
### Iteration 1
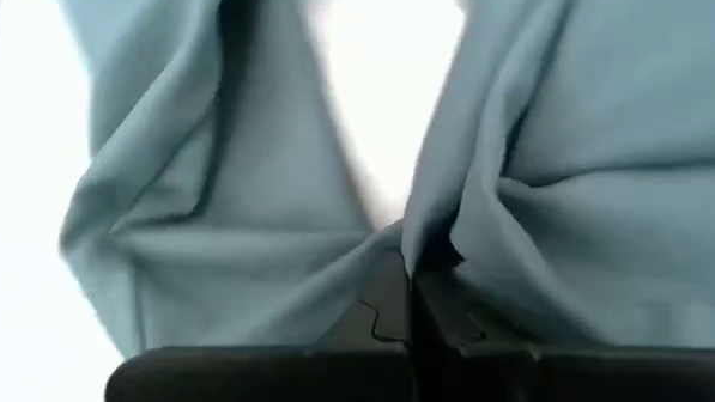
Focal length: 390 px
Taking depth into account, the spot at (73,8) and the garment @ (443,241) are 0.18 m apart.
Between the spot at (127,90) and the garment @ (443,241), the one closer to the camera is the garment @ (443,241).
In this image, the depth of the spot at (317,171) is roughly 0.13 m.

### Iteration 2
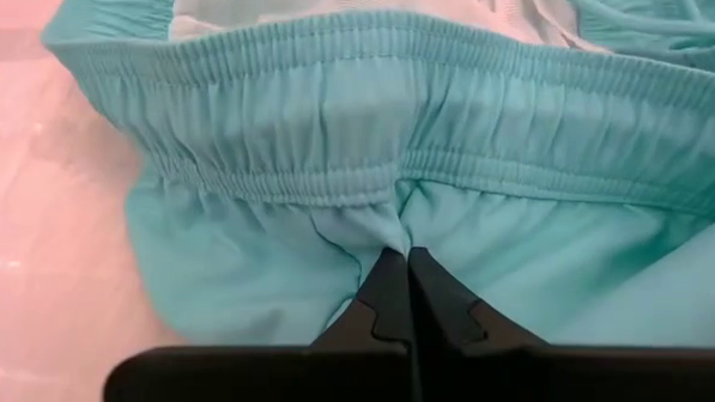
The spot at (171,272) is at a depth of 0.14 m.
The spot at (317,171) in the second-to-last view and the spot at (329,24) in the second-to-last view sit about 0.05 m from each other.
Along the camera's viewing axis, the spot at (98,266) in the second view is 0.16 m out.
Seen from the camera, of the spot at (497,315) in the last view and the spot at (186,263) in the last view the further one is the spot at (186,263) in the last view.
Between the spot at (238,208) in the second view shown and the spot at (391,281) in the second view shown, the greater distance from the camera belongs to the spot at (238,208) in the second view shown.
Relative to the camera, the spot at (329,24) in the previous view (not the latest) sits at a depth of 0.14 m.
